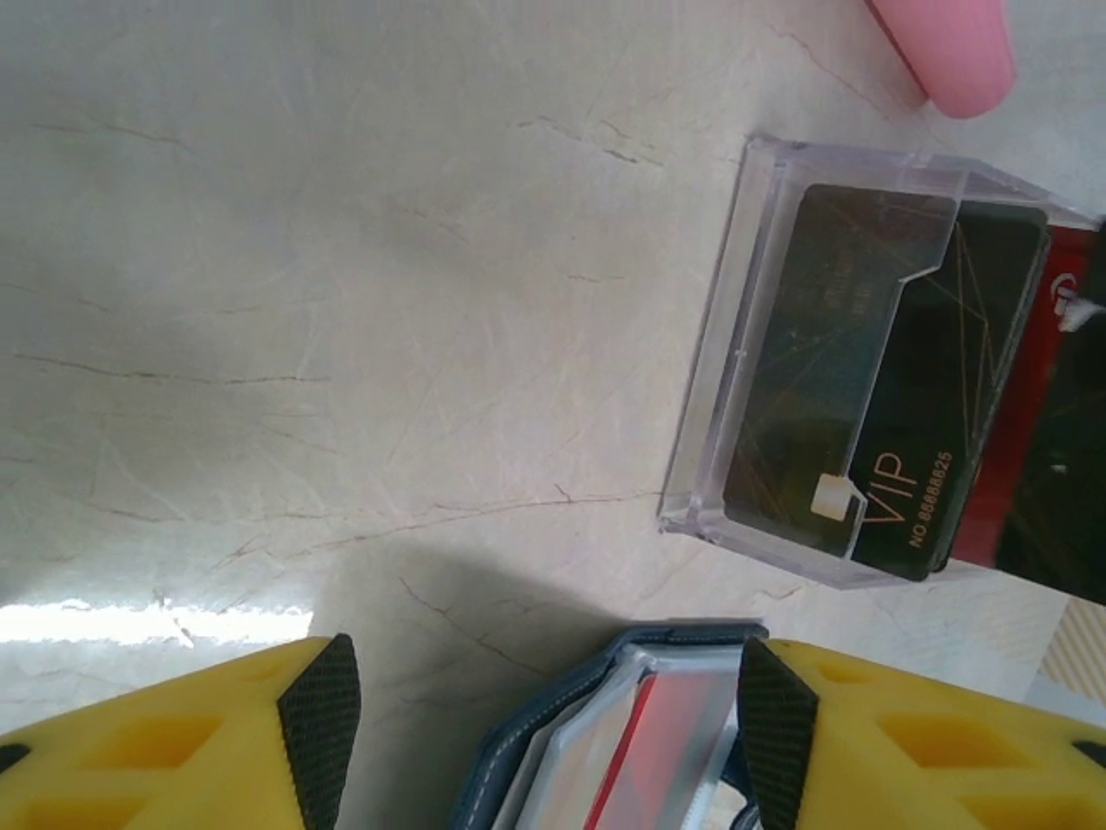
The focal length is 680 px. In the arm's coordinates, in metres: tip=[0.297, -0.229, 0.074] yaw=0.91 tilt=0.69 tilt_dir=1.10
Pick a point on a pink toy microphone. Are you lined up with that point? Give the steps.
Pink toy microphone: pixel (954, 42)
Where the gripper would land, going straight down: (366, 523)
Gap right in the image ~ 0.161 m
Gap up in the image ~ 0.097 m
Image right, in the arm's axes = (cos(yaw), sin(yaw)) = (cos(0.91), sin(0.91)) = (0.614, 0.790)
Image up, in the arm's axes = (-sin(yaw), cos(yaw)) = (-0.790, 0.614)
Move = gap right * image right + gap up * image up = 0.161 * (0.614, 0.790) + 0.097 * (-0.790, 0.614) = (0.022, 0.187) m
New position = tip + move = (0.297, -0.229) + (0.022, 0.187) = (0.319, -0.042) m
Length of the move = sqrt(0.022**2 + 0.187**2) = 0.188 m
Lined up (within 0.02 m)? 0.188 >= 0.02, so no
